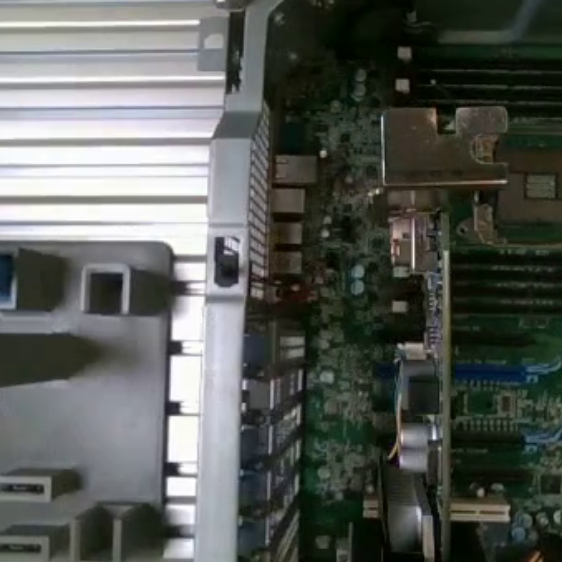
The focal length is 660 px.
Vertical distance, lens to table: 416 millimetres
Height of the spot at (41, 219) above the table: 0 millimetres
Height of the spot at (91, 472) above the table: 0 millimetres
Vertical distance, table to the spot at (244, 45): 150 millimetres
